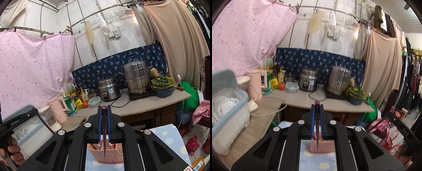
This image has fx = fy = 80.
Taking depth into account, what's the distance between the rice cooker at <109, 88> and the back counter at <152, 103>?
Around 19.4 in.
distance from camera to the rice cooker at <109, 88>?
Around 37.6 in.
How far are the steel steamer pot at <137, 80> and the pink kettle at <58, 109> from each other?
Around 32.0 in.
the depth at the back counter at <152, 103>?
Around 25.7 in.
Quick sanity check: the spot at <118, 94> more than 17 in out from the camera?
Yes.
Could you figure out which of the pink kettle at <58, 109> and the spot at <93, 81> is farther away?
The spot at <93, 81>.
